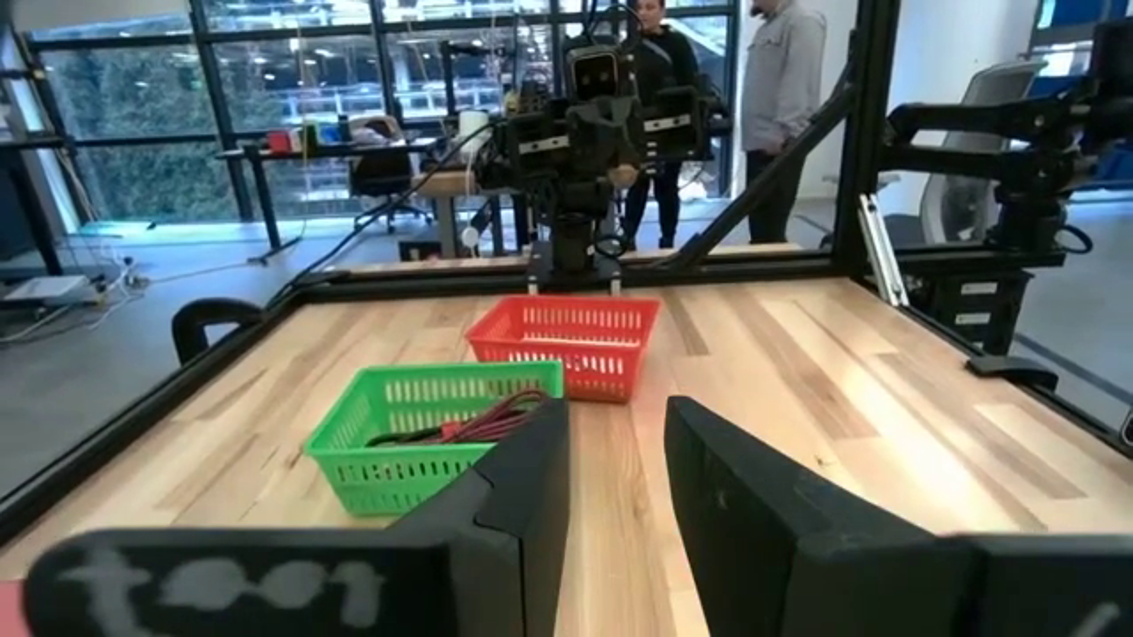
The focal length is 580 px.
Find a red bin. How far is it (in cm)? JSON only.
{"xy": [524, 321], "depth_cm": 59.8}
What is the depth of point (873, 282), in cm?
72.5
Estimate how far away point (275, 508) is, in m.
0.371
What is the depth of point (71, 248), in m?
4.057
